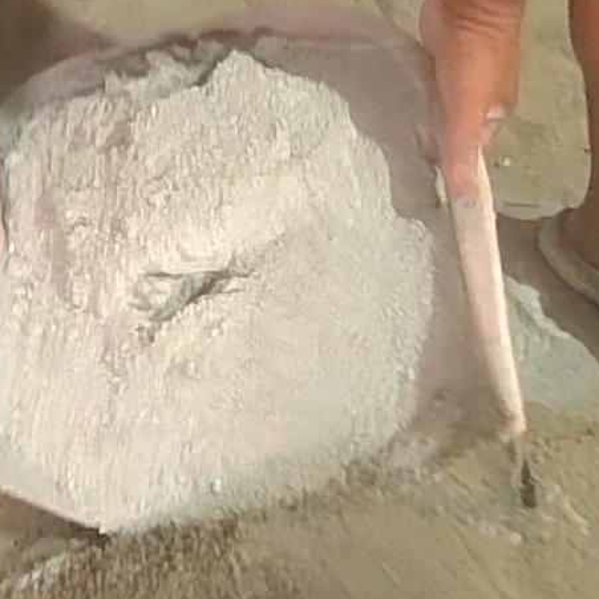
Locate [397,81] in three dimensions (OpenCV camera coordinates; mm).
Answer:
(69, -157, 552)

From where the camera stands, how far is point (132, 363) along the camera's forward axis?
0.448m

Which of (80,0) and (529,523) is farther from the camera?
(80,0)

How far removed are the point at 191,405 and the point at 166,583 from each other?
0.328 feet

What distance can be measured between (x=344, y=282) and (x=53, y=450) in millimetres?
205

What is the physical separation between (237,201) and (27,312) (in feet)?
0.493

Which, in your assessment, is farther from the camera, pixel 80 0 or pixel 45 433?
pixel 80 0

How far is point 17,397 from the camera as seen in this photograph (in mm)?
451

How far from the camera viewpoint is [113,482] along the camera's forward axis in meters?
0.448

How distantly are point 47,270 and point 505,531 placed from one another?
0.324 m

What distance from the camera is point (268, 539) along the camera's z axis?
16.63 inches

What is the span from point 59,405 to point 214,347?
0.101 m

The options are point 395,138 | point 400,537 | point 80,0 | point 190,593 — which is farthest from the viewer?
point 80,0

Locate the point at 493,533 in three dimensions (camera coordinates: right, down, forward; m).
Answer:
(0.114, 0.139, 0.465)

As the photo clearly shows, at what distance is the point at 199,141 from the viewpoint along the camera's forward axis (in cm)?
46.7

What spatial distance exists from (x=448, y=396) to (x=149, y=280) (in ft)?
0.627

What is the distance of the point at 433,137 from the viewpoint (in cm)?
52.6

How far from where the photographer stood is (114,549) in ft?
1.456

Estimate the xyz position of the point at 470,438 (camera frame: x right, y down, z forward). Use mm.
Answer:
(94, 78, 435)

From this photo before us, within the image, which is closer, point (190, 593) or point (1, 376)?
point (190, 593)

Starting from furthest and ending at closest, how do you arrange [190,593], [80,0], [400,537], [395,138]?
[80,0], [395,138], [400,537], [190,593]

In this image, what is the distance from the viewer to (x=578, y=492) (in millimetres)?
518

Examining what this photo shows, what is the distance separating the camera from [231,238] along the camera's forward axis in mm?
457
